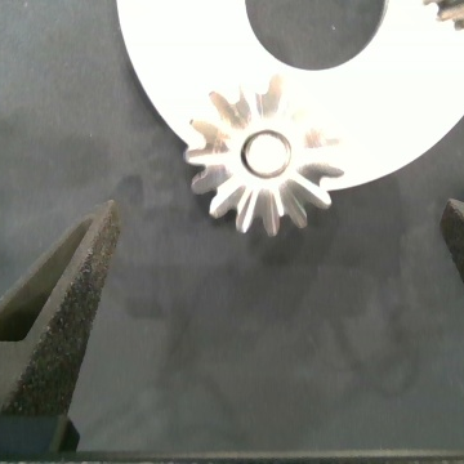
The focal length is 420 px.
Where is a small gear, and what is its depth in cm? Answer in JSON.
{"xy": [266, 155], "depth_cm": 12.7}
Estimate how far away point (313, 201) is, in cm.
12.9
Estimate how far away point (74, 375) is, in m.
0.091
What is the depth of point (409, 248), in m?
0.180
